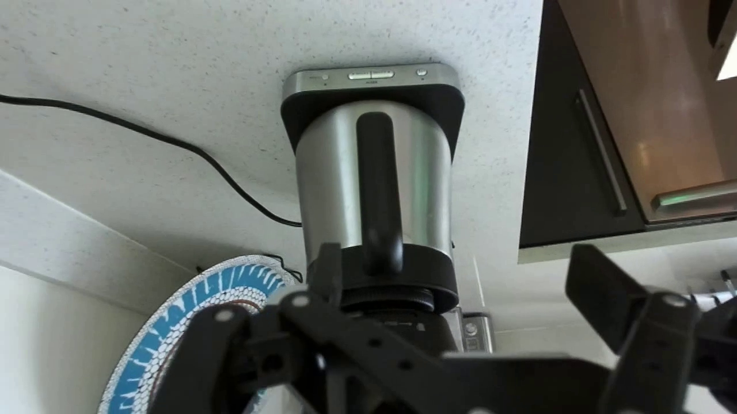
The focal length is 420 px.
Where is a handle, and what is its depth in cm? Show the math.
Position in the image: (379, 192)
Opposite edges: (373, 112), (384, 273)
Size in the image = √((384 - 373)² + (273 - 112)²) = 161 px
Physical size ≈ 11.9 cm
Depth = focal length · physical size / size in the image = 420 · 11.9 / 161 = 31.0 cm
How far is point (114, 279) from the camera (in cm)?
65.0
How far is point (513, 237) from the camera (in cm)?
73.6
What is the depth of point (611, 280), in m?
0.131
